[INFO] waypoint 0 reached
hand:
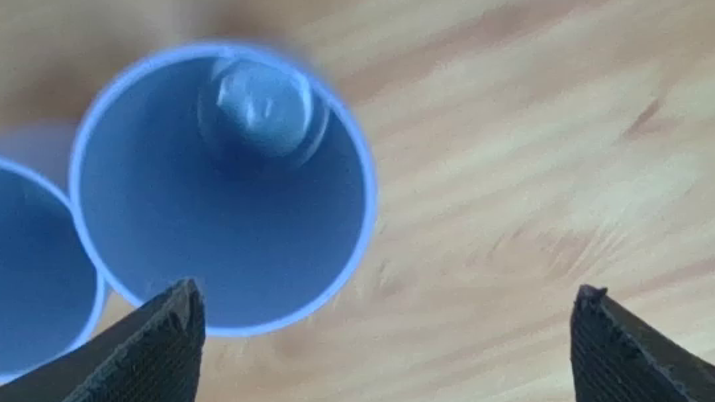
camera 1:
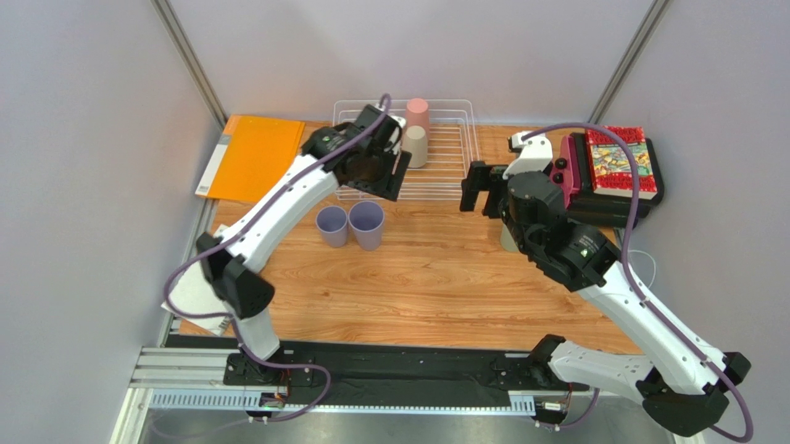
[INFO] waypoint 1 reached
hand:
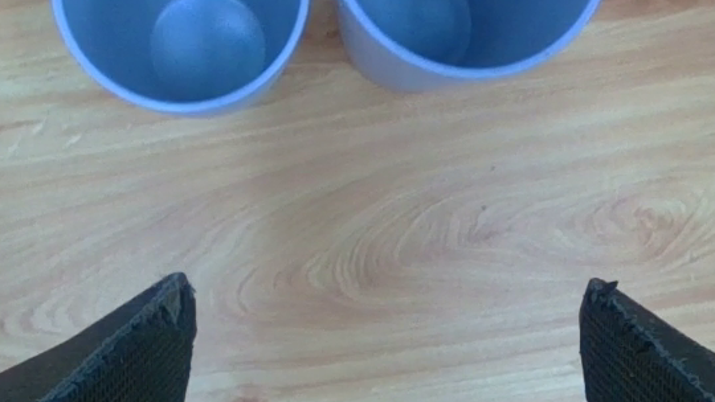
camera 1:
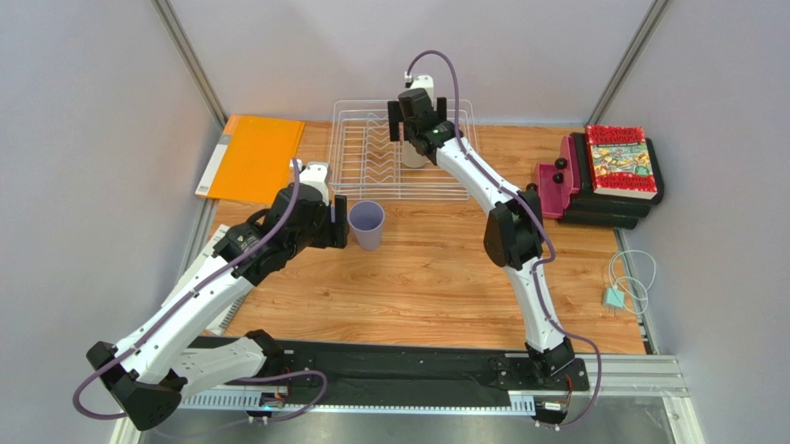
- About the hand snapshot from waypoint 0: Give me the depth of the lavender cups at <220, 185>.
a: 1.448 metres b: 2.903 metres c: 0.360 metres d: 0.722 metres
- c
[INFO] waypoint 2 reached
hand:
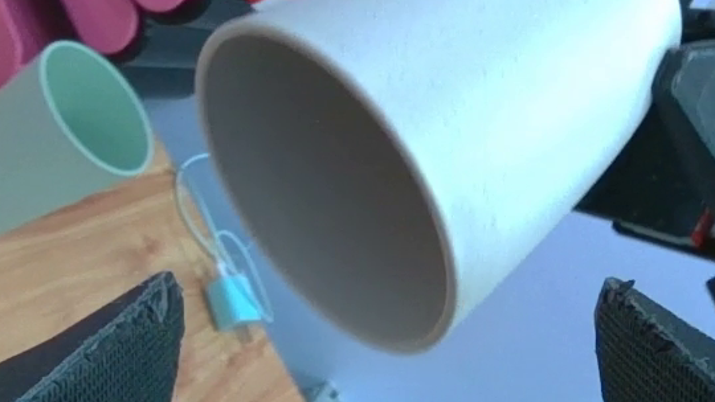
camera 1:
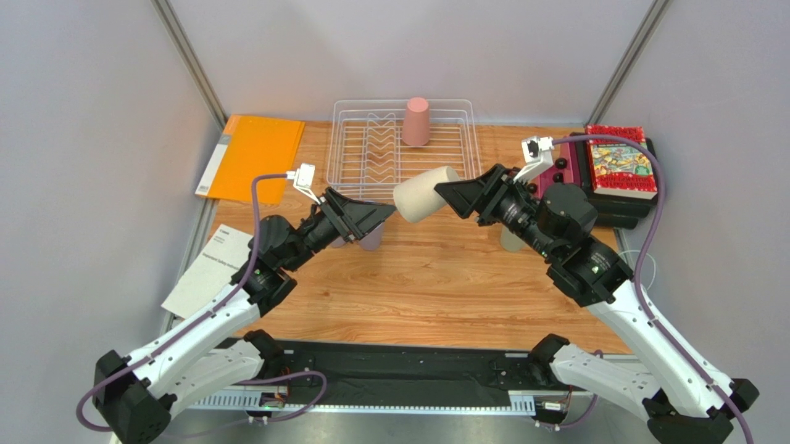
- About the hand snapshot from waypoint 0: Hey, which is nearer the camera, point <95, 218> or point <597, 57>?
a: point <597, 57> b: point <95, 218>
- b
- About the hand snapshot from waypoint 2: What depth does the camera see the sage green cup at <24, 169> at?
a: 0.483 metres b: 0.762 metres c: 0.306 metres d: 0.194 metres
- a
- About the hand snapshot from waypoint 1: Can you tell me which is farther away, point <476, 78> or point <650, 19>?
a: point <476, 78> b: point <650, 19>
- b
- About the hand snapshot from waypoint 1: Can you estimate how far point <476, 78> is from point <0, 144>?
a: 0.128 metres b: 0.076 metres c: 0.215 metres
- c
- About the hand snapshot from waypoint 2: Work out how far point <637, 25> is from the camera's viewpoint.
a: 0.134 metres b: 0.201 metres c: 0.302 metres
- b
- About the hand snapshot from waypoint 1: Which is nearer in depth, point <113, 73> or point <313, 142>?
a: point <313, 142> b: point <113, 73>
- b
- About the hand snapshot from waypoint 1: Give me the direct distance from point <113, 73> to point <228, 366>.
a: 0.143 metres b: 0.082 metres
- a
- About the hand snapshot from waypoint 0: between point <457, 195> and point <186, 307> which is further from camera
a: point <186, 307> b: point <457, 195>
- b
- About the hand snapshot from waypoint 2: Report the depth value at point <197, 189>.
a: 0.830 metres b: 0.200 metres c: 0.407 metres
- a
